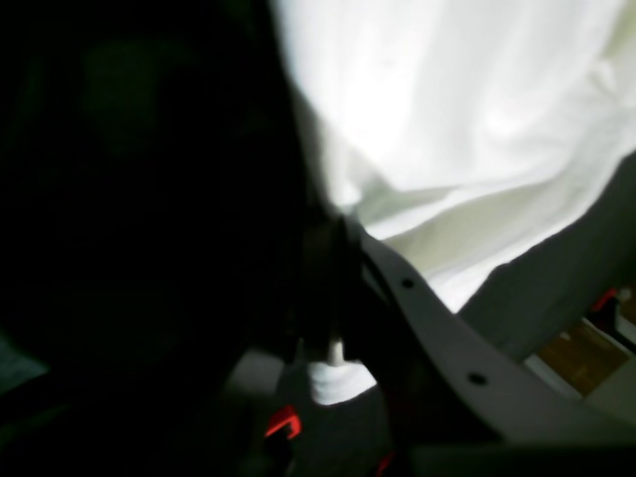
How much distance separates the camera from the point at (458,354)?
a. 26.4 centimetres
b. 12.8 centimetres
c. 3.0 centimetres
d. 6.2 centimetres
d. 6.2 centimetres
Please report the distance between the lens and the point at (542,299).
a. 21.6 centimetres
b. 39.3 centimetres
b. 39.3 centimetres
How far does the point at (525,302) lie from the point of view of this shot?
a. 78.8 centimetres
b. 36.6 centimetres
b. 36.6 centimetres
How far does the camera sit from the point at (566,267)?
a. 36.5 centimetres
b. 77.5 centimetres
a. 36.5 centimetres
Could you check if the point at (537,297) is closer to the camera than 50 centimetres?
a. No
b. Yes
b. Yes
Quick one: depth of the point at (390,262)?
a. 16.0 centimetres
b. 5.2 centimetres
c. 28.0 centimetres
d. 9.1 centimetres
d. 9.1 centimetres
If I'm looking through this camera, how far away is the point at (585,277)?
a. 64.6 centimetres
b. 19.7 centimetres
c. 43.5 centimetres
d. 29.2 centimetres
c. 43.5 centimetres
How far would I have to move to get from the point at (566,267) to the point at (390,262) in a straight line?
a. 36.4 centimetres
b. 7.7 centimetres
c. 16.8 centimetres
a. 36.4 centimetres
